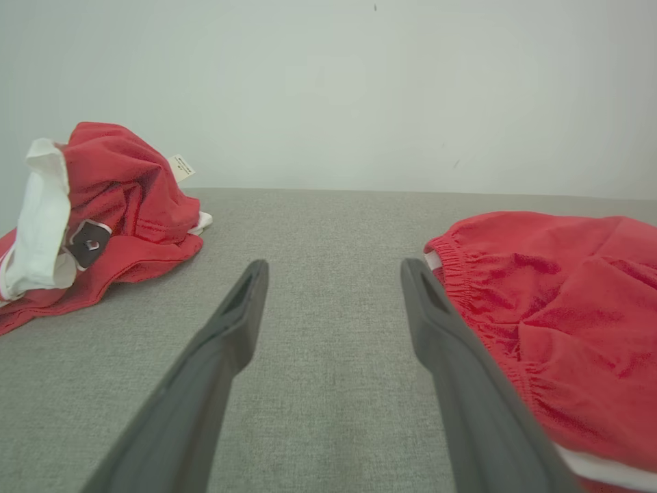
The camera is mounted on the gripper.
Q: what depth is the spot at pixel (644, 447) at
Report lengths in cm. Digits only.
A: 14.1
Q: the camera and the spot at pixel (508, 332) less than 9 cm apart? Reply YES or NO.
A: NO
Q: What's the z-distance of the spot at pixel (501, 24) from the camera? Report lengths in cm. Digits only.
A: 54.3
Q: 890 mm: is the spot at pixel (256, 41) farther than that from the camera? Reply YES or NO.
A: NO
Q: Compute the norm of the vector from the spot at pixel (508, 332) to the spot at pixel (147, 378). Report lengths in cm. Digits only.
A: 23.7
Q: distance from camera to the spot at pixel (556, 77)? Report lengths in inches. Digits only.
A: 22.9
